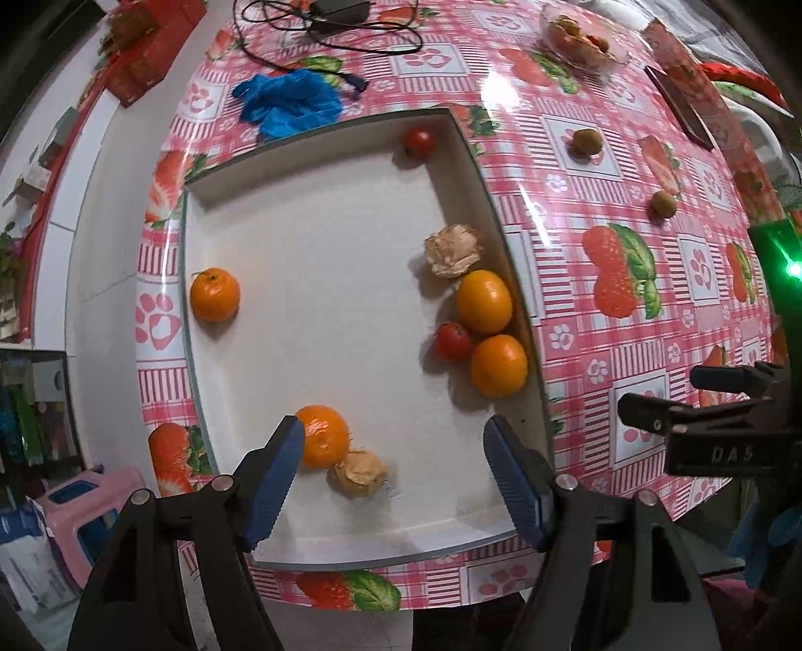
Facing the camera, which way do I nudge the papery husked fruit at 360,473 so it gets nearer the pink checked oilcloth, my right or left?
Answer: left
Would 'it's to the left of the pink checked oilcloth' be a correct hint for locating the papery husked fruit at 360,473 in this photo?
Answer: yes
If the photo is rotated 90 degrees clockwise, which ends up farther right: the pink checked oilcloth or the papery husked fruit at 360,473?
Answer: the pink checked oilcloth
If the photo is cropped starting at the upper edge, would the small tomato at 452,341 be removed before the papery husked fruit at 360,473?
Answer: yes
